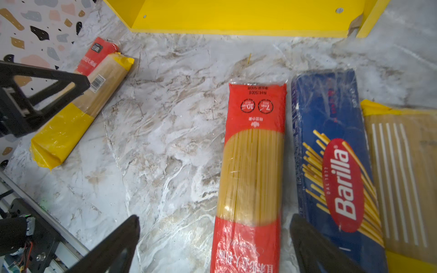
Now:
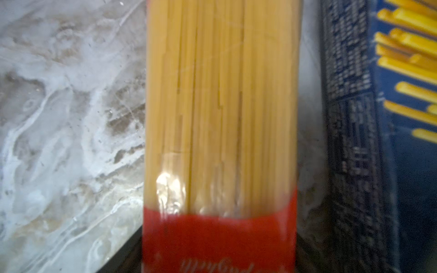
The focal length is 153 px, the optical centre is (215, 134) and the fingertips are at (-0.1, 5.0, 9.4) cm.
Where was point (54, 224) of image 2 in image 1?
[175, 219]
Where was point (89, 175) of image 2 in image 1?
[192, 200]
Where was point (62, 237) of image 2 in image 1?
[177, 226]
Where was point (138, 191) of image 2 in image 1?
[210, 212]
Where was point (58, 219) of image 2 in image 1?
[177, 217]
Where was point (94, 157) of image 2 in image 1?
[195, 193]
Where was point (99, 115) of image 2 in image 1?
[199, 176]
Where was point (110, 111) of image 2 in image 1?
[203, 175]
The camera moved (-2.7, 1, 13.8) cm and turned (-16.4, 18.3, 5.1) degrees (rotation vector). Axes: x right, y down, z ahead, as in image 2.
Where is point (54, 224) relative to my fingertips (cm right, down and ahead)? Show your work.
Same point in image 1: (175, 219)
Lens distortion: small
With the camera's turn undone = (175, 219) rotated by (16.4, -18.3, -5.1) degrees = (131, 181)
Parallax in x = 131 - 54 = 77 px
Pixels from centre = 131 - 215 = -84 px
Depth = (focal length * move right - pixels from centre * move ahead) / parallax = (153 * (-2.7) - (-84) * 13.8) / 77 = (-413.1 - (-1159.2)) / 77 = 746.1 / 77 = 9.7 cm
Right of the camera ~ -10.2 cm
Down from the camera ~ 5.3 cm
Offset = (right, down, depth) - fingertips = (-10.2, 5.3, 9.7) - (-0.1, 5.0, 9.4) = (-10.1, 0.3, 0.3) cm
Between the fingers? no
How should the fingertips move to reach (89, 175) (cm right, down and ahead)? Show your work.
Same point in image 1: (192, 200)
Lens distortion: small
With the camera's turn undone = (192, 200) rotated by (16.4, -18.3, -5.1) degrees = (146, 160)
Parallax in x = 146 - 89 = 57 px
Pixels from centre = 146 - 215 = -69 px
Depth = (focal length * move right - pixels from centre * move ahead) / parallax = (153 * (-2.7) - (-69) * 13.8) / 57 = (-413.1 - (-952.2)) / 57 = 539.1 / 57 = 9.5 cm
Right of the camera ~ -7.8 cm
Down from the camera ~ 2.3 cm
Offset = (right, down, depth) - fingertips = (-7.8, 2.3, 9.5) - (-0.1, 5.0, 9.4) = (-7.7, -2.7, 0.1) cm
Between the fingers? no
